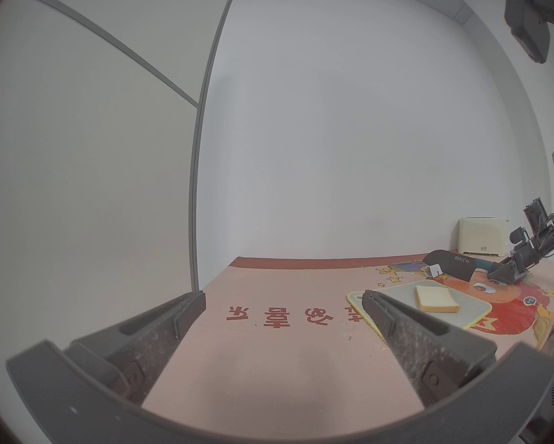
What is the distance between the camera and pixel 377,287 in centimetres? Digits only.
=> 36.0
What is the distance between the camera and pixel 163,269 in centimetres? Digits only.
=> 26.1
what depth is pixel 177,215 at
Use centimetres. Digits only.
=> 29.4
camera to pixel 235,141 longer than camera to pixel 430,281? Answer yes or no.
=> Yes
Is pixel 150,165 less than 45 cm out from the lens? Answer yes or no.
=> Yes
